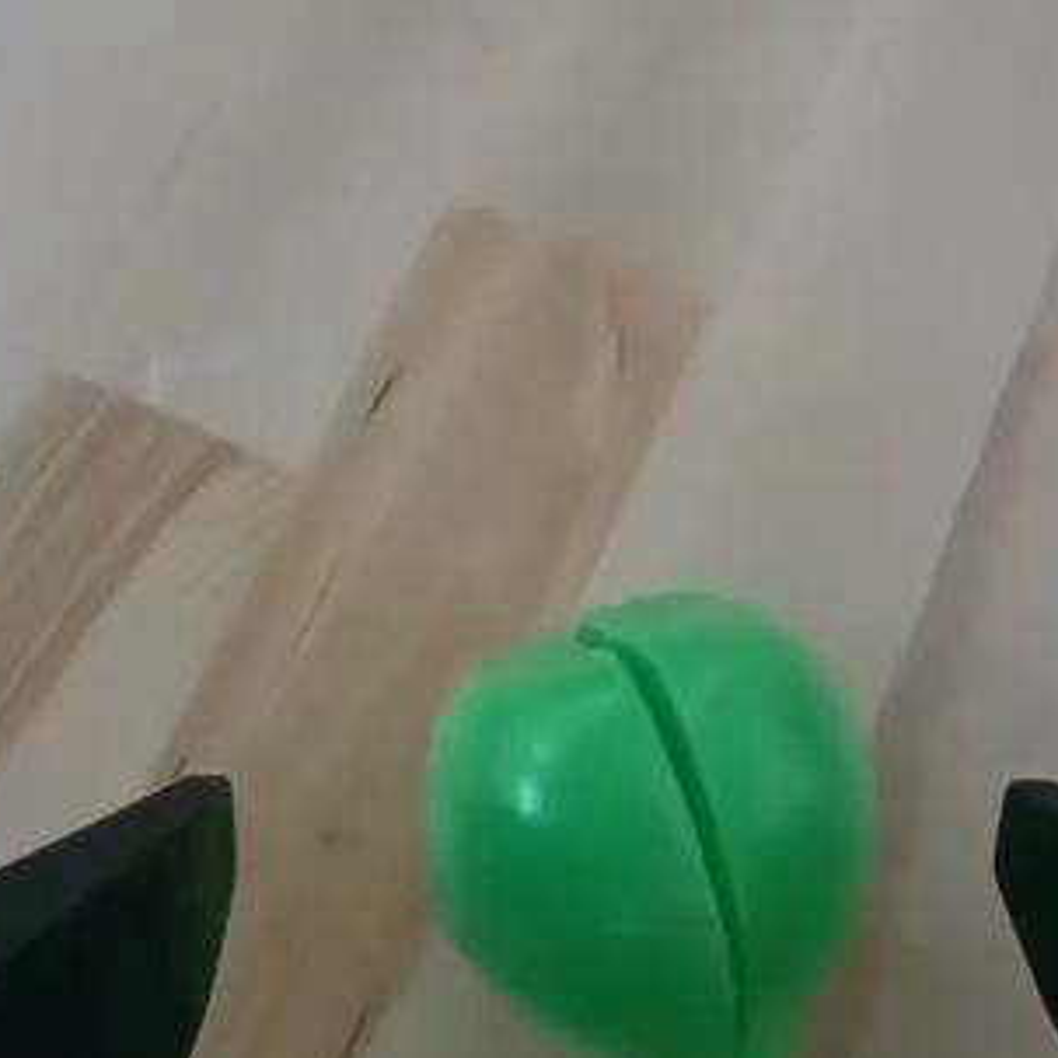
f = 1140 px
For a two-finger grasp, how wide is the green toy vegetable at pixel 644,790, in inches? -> About 1.9 in, judging by the image.
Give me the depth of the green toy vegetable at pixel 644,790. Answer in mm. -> Approximately 113 mm.
